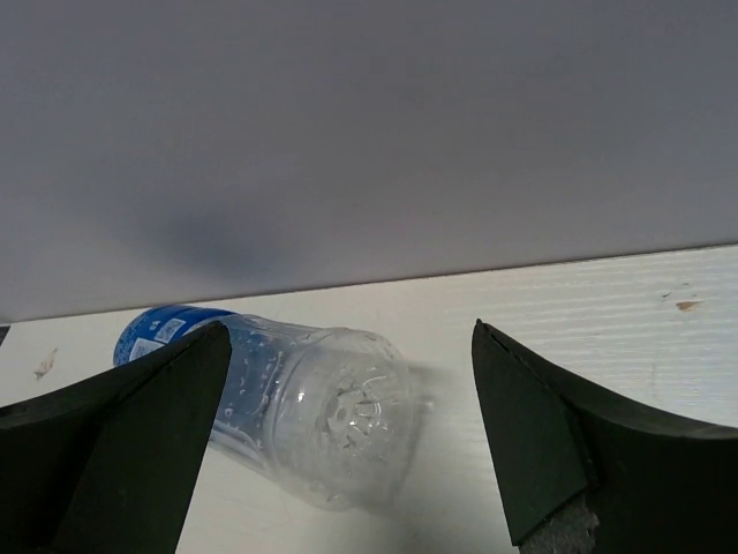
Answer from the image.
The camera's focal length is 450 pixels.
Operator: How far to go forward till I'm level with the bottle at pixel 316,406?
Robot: about 1.1 cm
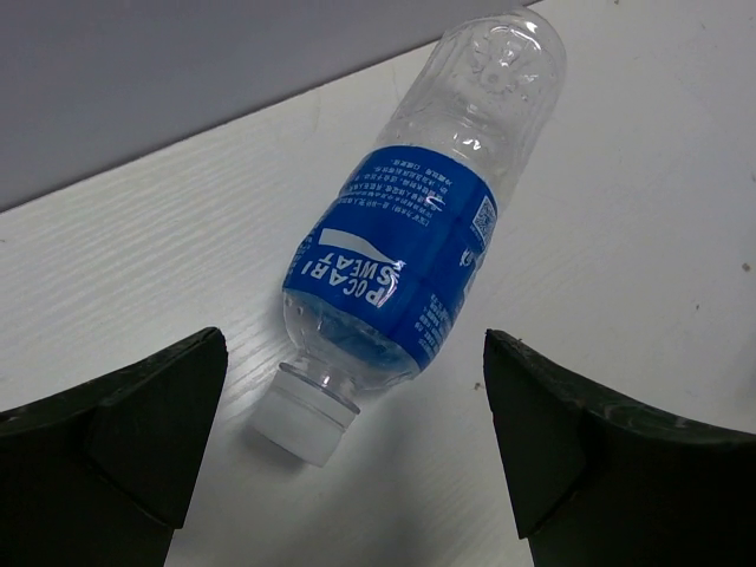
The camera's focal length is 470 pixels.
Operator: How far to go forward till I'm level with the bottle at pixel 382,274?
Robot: about 1.4 cm
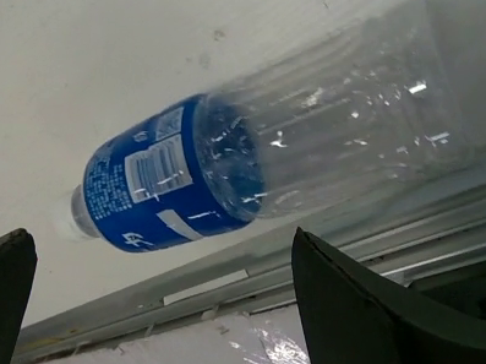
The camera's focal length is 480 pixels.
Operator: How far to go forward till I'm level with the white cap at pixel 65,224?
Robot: about 7.3 cm
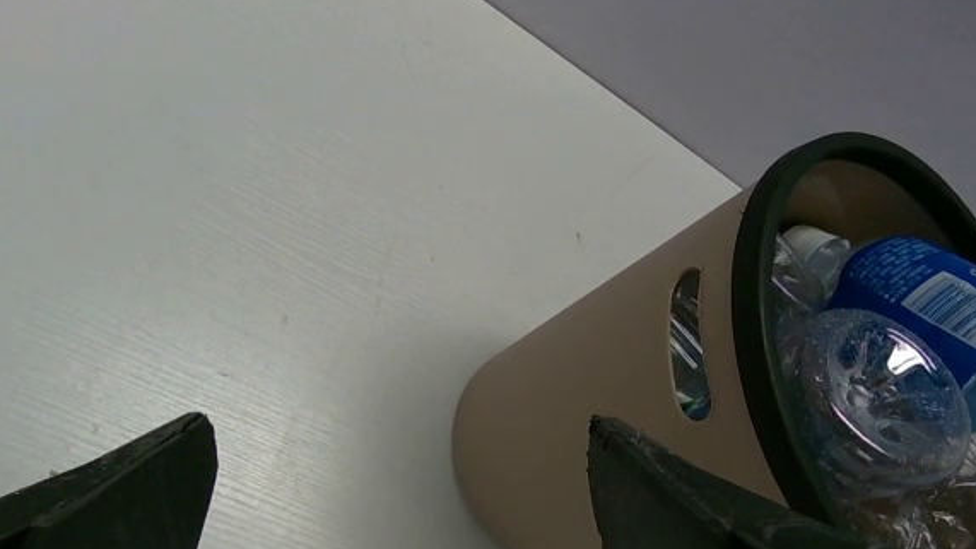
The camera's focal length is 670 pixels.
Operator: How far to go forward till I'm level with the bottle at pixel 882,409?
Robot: about 5.7 cm
